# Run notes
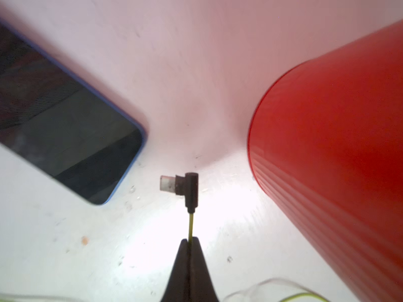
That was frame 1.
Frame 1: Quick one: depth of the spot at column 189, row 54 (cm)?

11.6 cm

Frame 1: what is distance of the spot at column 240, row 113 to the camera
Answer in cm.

12.6 cm

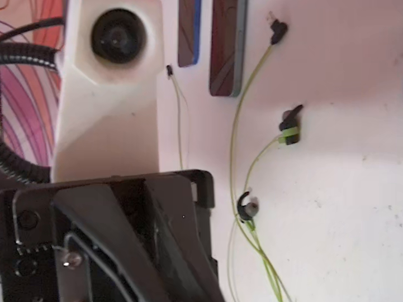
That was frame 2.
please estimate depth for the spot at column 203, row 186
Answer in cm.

20.7 cm

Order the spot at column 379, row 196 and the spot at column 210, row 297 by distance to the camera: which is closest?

The spot at column 210, row 297

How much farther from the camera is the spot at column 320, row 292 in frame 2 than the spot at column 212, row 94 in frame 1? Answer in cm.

14.4 cm

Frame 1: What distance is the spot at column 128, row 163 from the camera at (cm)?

12.6 cm

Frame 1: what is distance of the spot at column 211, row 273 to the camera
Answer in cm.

15.3 cm

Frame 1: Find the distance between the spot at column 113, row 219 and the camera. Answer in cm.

13.9 cm

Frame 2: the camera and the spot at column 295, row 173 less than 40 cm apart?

Yes

